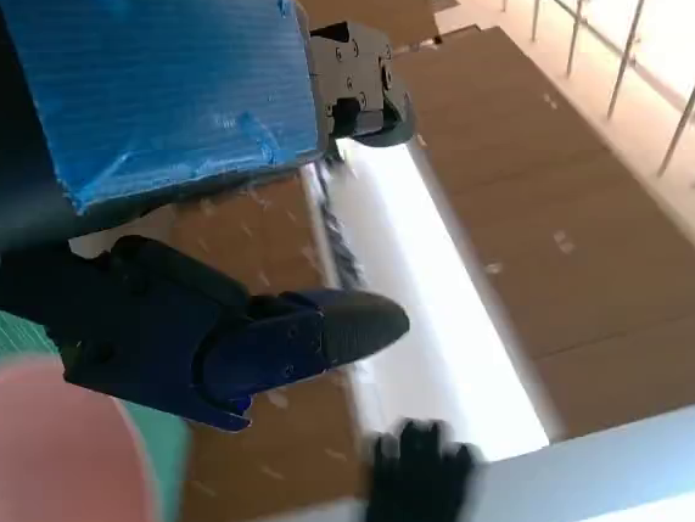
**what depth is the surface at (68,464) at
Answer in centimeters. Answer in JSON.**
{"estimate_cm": 33.1}

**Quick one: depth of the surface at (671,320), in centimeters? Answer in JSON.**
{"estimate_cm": 165.6}

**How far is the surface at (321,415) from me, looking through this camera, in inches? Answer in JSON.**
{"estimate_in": 74.5}

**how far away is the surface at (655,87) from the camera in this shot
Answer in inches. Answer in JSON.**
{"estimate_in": 118.9}

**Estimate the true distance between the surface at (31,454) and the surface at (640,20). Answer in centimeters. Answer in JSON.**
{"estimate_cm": 379.8}

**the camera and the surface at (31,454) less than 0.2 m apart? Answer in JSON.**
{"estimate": false}

